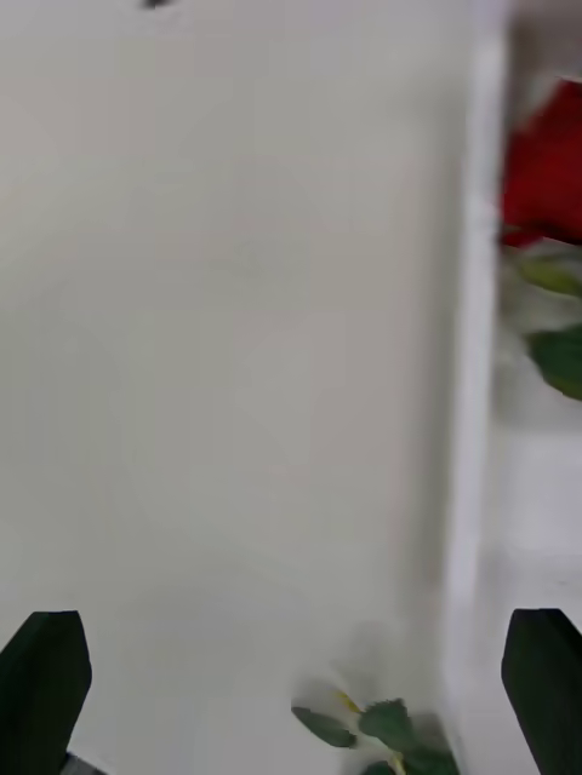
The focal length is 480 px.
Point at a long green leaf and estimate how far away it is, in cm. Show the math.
Location: (330, 730)
Edge pixels: (293, 706), (354, 746)
Span in the image = √((354 − 293)² + (746 − 706)²) = 73 px
True span ≈ 4.2 cm
Depth = focal length × true span / span in the image = 480 × 4.2 / 73 = 27.6 cm
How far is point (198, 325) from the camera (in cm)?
32.9
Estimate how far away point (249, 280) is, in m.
0.32
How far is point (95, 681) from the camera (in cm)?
36.5
